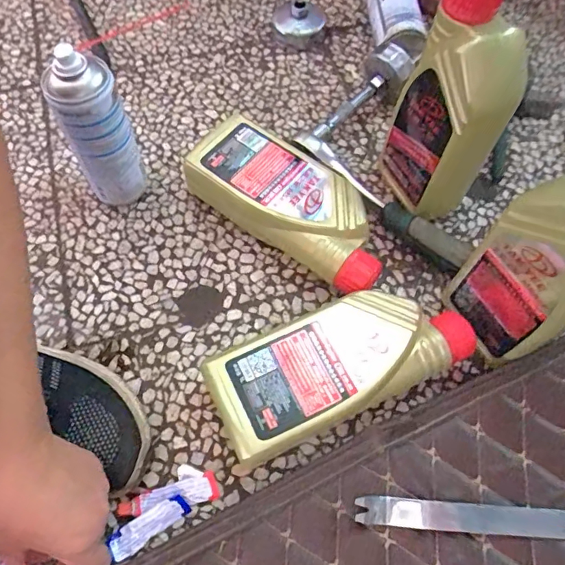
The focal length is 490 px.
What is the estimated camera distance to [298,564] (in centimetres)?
40.3

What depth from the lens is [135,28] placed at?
70.0 centimetres

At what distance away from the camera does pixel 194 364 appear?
1.598ft

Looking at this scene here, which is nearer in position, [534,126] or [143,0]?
[534,126]

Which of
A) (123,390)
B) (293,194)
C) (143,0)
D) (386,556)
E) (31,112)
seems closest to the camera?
(386,556)

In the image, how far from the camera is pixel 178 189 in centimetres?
58.1

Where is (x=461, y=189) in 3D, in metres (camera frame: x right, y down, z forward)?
(0.198, -0.104, 0.549)

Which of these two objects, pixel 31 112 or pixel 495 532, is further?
pixel 31 112

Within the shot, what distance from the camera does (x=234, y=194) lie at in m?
0.51

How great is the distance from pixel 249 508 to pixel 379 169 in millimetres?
403

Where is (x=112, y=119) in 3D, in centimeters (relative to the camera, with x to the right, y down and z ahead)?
(-16.2, -15.5, 46.0)

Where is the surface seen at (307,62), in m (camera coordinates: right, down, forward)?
(0.035, -0.307, 0.685)

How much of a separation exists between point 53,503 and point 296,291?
299mm

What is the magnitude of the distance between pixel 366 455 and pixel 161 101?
505mm

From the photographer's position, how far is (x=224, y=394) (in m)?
0.42

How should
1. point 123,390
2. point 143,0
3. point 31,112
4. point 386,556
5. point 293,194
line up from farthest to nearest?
point 143,0
point 31,112
point 293,194
point 123,390
point 386,556

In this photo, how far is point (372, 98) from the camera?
0.65m

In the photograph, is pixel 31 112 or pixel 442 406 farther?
pixel 31 112

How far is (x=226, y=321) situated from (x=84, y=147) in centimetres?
22.6

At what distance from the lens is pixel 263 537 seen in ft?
1.33

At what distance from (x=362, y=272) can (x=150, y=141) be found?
1.070 ft

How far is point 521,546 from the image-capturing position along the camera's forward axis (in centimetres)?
40.9

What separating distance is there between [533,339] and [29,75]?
0.69 metres
